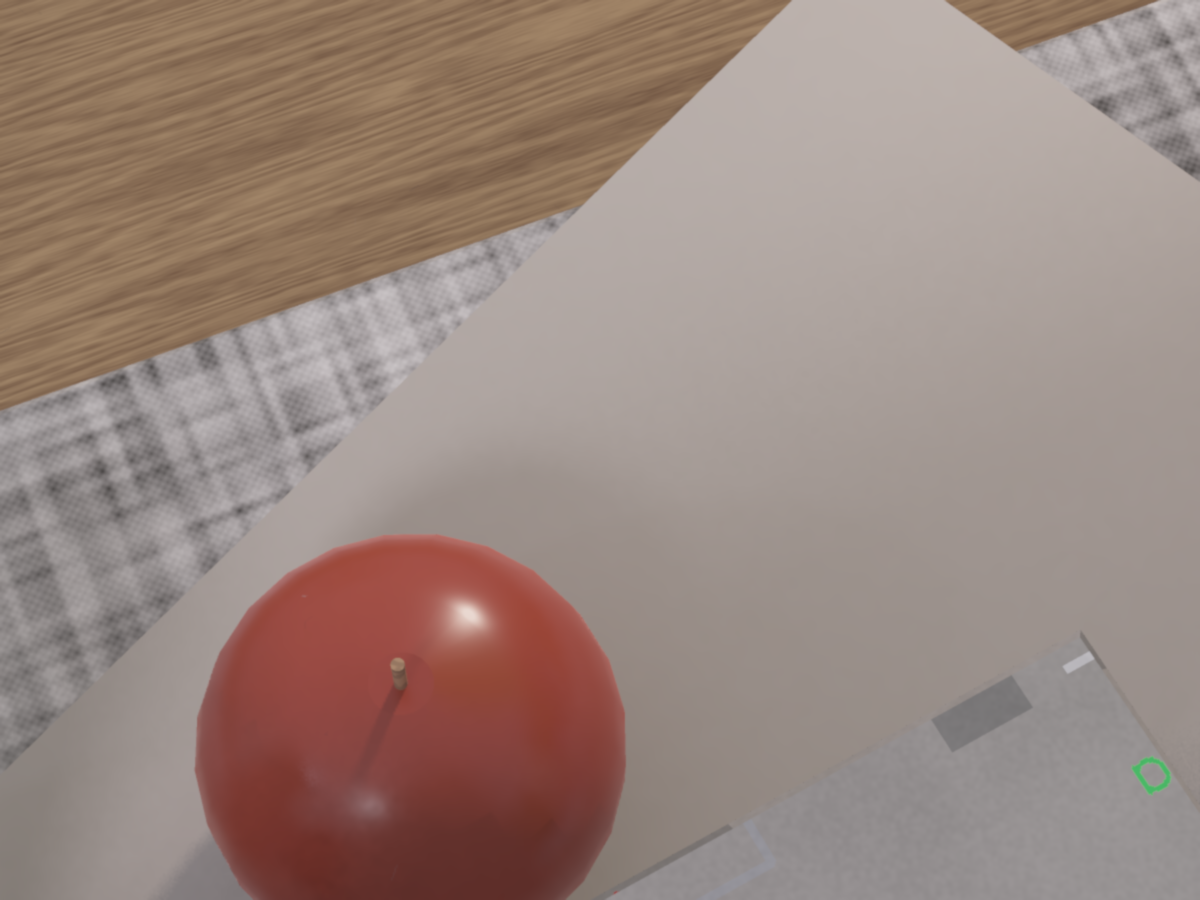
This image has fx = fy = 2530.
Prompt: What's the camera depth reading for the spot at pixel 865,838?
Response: About 0.24 m

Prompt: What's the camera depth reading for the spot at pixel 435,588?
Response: About 0.47 m

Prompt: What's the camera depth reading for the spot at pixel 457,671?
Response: About 0.46 m

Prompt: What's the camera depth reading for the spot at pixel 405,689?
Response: About 0.46 m

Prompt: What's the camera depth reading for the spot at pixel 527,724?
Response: About 0.46 m

